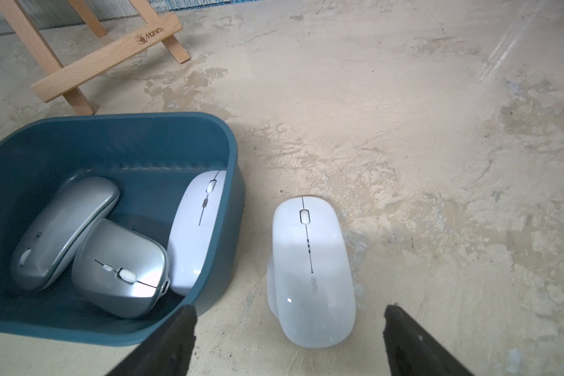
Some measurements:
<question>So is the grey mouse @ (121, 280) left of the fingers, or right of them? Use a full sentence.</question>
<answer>The side of the gripper that the grey mouse @ (121, 280) is on is the left.</answer>
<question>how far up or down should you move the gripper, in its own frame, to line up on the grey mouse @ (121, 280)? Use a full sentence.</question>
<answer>The up/down offset of the grey mouse @ (121, 280) from the tool axis, in gripper coordinates, is 4.8 cm down.</answer>
